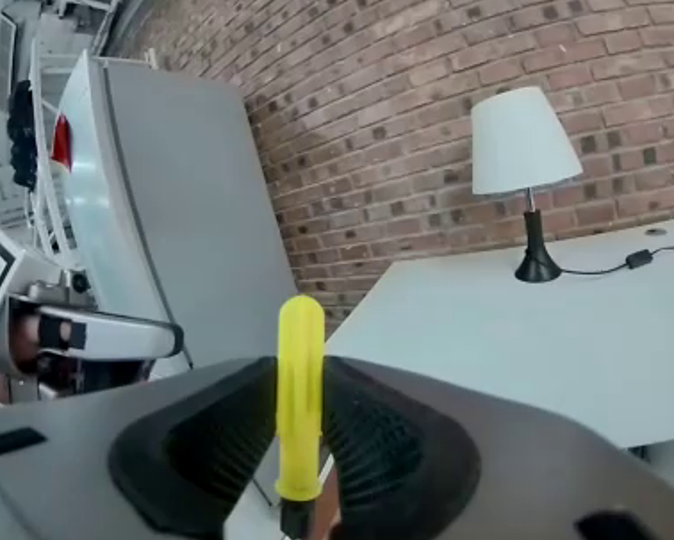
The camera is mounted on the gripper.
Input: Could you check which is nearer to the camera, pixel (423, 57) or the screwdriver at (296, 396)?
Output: the screwdriver at (296, 396)
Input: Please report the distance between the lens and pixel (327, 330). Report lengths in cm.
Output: roughly 114.1 cm
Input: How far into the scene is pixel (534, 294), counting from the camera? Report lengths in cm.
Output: roughly 46.9 cm
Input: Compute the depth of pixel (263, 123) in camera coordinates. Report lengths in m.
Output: roughly 0.905 m
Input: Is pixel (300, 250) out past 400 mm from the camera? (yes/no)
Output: yes
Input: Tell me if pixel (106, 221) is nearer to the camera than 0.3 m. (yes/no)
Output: no
